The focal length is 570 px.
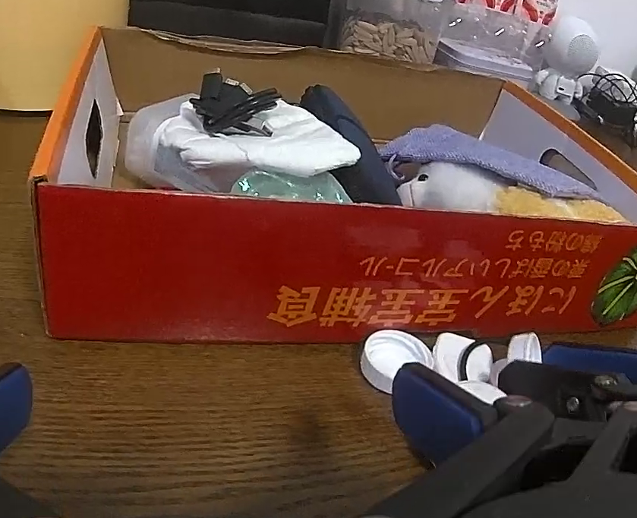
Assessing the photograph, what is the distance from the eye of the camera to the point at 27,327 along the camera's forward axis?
0.204m

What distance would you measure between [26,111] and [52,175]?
24.3cm

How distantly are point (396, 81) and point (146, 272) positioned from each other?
0.290 meters

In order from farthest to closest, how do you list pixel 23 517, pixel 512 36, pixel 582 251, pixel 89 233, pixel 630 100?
1. pixel 630 100
2. pixel 512 36
3. pixel 582 251
4. pixel 89 233
5. pixel 23 517

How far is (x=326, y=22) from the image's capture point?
0.514 m

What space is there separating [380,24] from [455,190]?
0.976 ft

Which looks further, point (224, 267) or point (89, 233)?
point (224, 267)

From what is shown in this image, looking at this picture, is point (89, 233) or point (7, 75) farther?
point (7, 75)

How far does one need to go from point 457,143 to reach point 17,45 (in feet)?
0.991

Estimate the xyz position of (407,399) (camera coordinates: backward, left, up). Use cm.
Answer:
(-13.5, -2.2, -3.4)

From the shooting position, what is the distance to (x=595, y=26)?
70.8 centimetres

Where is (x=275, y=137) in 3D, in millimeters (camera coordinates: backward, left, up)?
(-245, 18, 53)

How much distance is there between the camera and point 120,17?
38.1cm

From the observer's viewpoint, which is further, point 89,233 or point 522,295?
point 522,295

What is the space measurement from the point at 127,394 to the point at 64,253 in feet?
0.184

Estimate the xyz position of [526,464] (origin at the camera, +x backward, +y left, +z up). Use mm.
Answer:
(-86, -36, -34)

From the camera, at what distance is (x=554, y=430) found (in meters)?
0.094

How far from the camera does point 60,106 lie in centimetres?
21.3

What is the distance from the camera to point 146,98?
0.373 m

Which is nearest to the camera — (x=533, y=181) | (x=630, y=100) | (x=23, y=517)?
(x=23, y=517)

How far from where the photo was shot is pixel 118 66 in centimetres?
35.3

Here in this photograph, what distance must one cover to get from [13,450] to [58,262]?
67 millimetres

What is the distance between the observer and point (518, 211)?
0.862 ft
